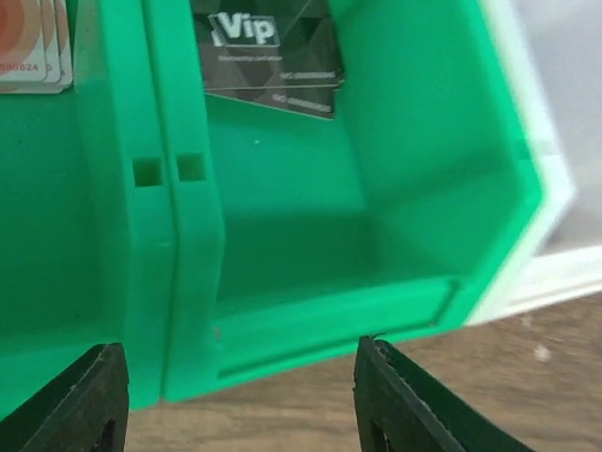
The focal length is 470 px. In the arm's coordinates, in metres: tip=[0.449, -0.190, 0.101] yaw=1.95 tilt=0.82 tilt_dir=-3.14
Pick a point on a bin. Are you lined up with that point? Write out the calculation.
Bin: pixel (371, 219)
Going straight down, the gripper lands at: (192, 365)
Error right in the picture: about 0.094 m
Error up in the picture: about 0.060 m
Picture right, in the arm's axes = (cos(yaw), sin(yaw)) = (cos(1.95), sin(1.95)) = (-0.370, 0.929)
Picture up, in the arm's axes = (-sin(yaw), cos(yaw)) = (-0.929, -0.370)
Move = error right * picture right + error up * picture up = 0.094 * (-0.370, 0.929) + 0.060 * (-0.929, -0.370) = (-0.091, 0.065) m
Target = tip + move = (0.449, -0.190) + (-0.091, 0.065) = (0.358, -0.125) m
Distance to move = sqrt((-0.091)^2 + 0.065^2) = 0.112 m
Lined up (within 0.02 m)? 0.112 >= 0.02, so no
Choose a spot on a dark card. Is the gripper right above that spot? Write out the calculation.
Dark card: pixel (264, 29)
Going straight down, the gripper lands at: (192, 365)
Error right in the picture: about 0.038 m
Error up in the picture: about 0.140 m
Picture right, in the arm's axes = (cos(yaw), sin(yaw)) = (cos(1.95), sin(1.95)) = (-0.370, 0.929)
Picture up, in the arm's axes = (-sin(yaw), cos(yaw)) = (-0.929, -0.370)
Move = error right * picture right + error up * picture up = 0.038 * (-0.370, 0.929) + 0.140 * (-0.929, -0.370) = (-0.144, -0.016) m
Target = tip + move = (0.449, -0.190) + (-0.144, -0.016) = (0.305, -0.206) m
Distance to move = sqrt((-0.144)^2 + (-0.016)^2) = 0.145 m
Lined up (within 0.02 m)? 0.145 >= 0.02, so no
